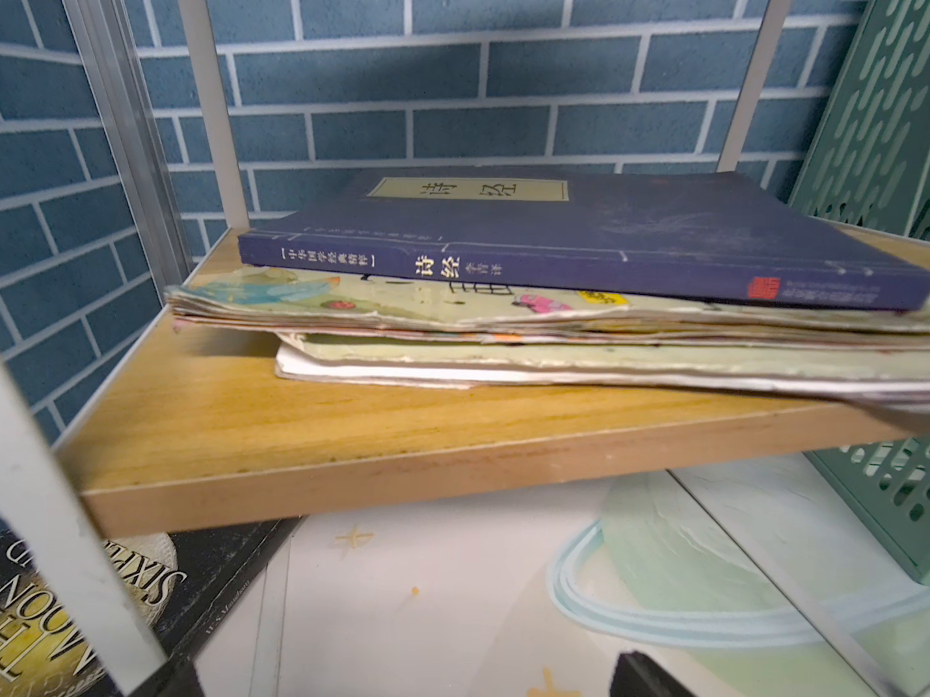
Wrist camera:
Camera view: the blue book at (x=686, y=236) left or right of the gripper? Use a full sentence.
To center on the blue book at (x=686, y=236), the arm must translate right.

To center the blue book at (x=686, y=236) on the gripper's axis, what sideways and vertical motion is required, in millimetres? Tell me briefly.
It's 86 mm right and 73 mm up.

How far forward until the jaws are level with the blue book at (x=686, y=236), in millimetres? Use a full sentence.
Along the tool axis, the blue book at (x=686, y=236) sits beyond the tool tip by 80 mm.

